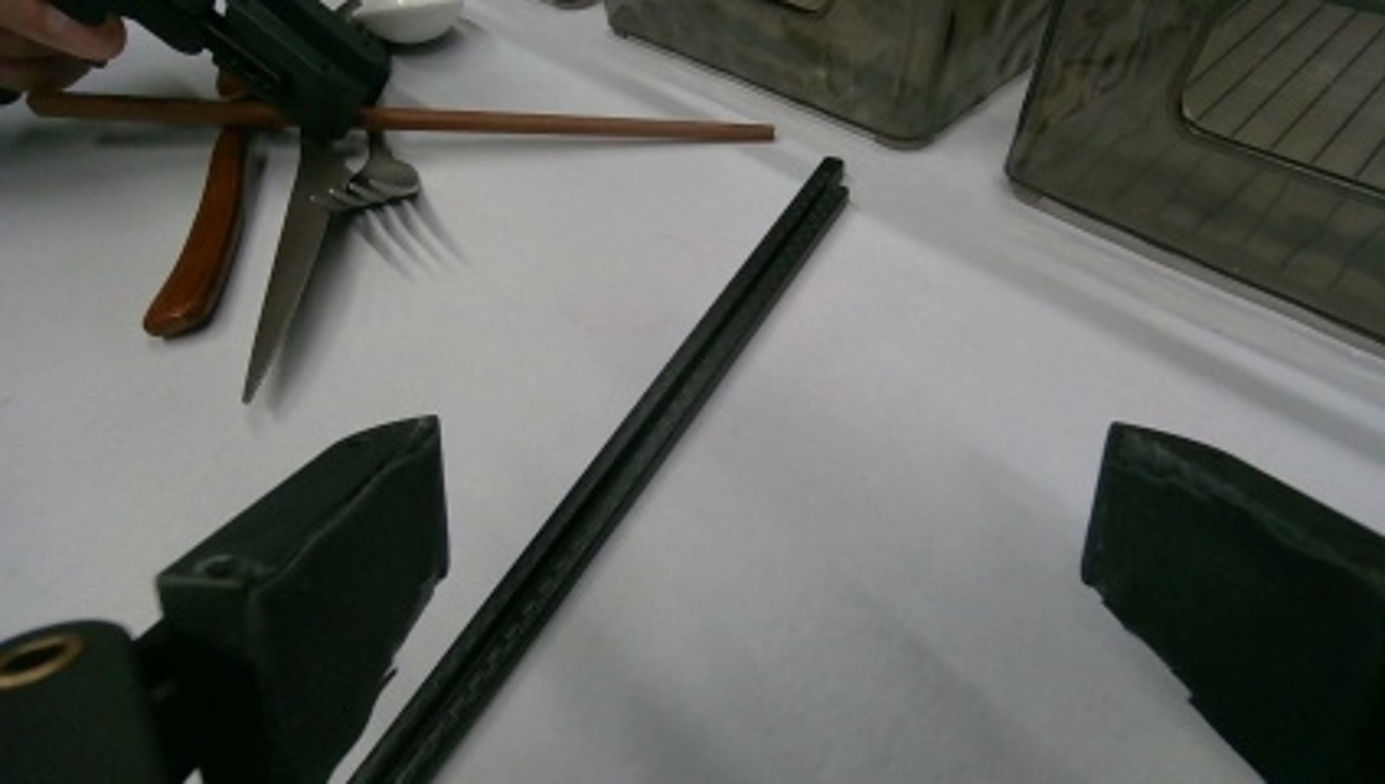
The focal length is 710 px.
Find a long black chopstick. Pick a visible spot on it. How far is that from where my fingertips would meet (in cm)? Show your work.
Where the fingertips would meet: at (748, 433), depth ≈ 11.2 cm
Long black chopstick: at (638, 442), depth ≈ 15.3 cm
Ahead = object depth - fingertip depth = 15.3 - 11.2 = 4.1 cm
Right of the fingertips ≈ -2.0 cm
Down from the fingertips ≈ 0.4 cm
Total distance = √(ahead² + right² + down²) = √(4.1² + (-2.0)² + 0.4²) = 4.6 cm
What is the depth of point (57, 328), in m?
0.198
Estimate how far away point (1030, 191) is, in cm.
19.3
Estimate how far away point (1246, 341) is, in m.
0.157
